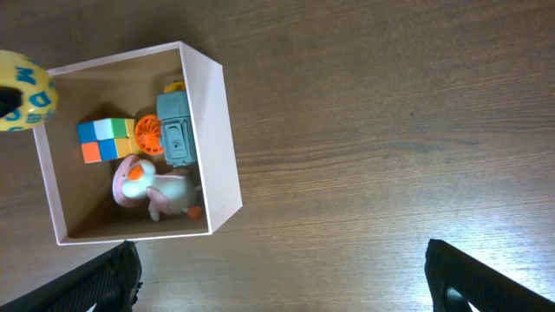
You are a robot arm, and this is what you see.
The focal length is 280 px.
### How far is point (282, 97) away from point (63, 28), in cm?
33.4 centimeters

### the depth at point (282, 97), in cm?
35.1 centimeters

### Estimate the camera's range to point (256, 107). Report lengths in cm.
35.8 centimeters

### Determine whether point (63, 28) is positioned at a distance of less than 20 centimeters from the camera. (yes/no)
no

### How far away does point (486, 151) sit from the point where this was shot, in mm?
315 millimeters

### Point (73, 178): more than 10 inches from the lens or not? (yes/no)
yes

